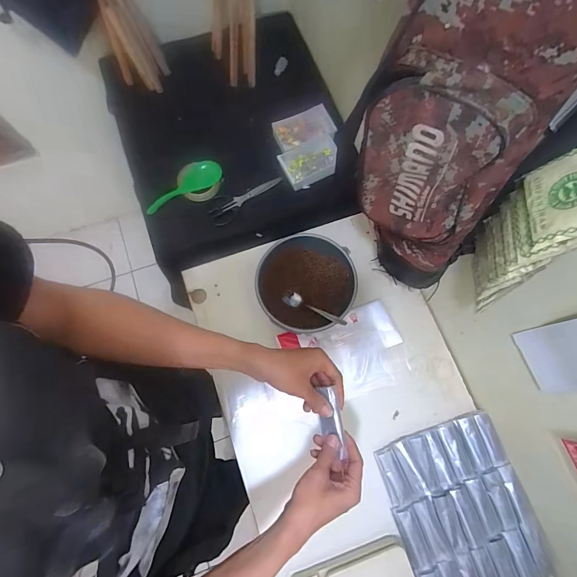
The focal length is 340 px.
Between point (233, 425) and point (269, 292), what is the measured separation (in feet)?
0.930

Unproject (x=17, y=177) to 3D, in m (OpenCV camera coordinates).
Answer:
(-0.922, -0.375, 1.195)

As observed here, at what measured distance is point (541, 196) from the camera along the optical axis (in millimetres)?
349

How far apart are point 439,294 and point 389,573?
1.646 feet

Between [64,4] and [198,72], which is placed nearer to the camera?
[64,4]

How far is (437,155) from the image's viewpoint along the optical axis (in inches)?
14.07

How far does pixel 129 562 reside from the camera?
12.81 inches

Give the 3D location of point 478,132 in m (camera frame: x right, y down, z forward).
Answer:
(0.176, -0.145, 0.312)

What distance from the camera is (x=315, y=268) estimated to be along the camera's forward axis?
0.719 metres

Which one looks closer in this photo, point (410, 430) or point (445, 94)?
point (445, 94)

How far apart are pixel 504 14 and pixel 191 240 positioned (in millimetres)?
685

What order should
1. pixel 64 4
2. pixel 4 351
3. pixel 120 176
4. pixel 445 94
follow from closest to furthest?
pixel 4 351 → pixel 445 94 → pixel 64 4 → pixel 120 176

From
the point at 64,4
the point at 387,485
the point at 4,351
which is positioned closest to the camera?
the point at 4,351

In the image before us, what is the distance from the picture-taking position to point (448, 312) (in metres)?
0.662

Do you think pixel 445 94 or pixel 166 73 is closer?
pixel 445 94

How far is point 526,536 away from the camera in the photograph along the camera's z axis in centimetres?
59.2

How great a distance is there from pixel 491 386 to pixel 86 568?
678 mm

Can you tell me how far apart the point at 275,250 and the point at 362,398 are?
361mm

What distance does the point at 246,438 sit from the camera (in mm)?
672

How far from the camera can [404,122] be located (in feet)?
1.184

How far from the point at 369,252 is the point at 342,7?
680 mm

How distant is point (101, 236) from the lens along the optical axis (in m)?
1.490

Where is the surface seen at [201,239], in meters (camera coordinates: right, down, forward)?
(-0.205, -0.115, 0.812)
